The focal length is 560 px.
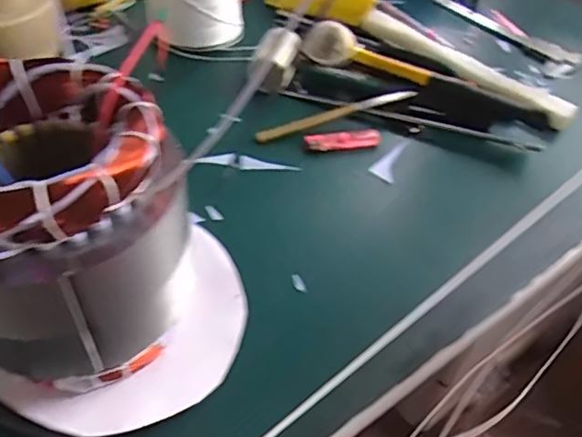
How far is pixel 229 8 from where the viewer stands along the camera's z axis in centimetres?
70.4

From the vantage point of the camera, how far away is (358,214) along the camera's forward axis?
586 millimetres

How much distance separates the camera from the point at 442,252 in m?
0.60

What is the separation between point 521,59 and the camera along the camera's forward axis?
2.504 feet

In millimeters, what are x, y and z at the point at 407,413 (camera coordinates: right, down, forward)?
(200, 333, 962)

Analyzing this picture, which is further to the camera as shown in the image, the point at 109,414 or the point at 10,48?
the point at 10,48

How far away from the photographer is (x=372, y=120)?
0.64m

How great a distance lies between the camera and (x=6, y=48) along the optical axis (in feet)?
1.95

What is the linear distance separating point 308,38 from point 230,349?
0.39 m

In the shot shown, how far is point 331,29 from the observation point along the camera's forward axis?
0.64 meters

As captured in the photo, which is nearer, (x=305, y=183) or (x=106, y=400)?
(x=106, y=400)

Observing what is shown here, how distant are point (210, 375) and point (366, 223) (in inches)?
10.01

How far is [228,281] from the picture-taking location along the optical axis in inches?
17.97

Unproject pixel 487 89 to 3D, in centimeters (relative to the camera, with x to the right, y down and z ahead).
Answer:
(24.4, -16.0, 68.9)

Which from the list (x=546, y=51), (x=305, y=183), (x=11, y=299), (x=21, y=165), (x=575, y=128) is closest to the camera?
(x=11, y=299)

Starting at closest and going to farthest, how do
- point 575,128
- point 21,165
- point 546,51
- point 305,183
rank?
1. point 21,165
2. point 305,183
3. point 575,128
4. point 546,51

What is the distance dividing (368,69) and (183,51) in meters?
0.23

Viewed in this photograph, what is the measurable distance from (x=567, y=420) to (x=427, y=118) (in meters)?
0.90

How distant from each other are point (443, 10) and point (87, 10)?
51.9 cm

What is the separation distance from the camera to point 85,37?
698 mm

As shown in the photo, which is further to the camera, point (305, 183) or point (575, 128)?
point (575, 128)

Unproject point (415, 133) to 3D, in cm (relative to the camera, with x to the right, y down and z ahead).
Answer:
(14.1, -9.6, 63.3)

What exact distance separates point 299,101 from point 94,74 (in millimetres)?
350
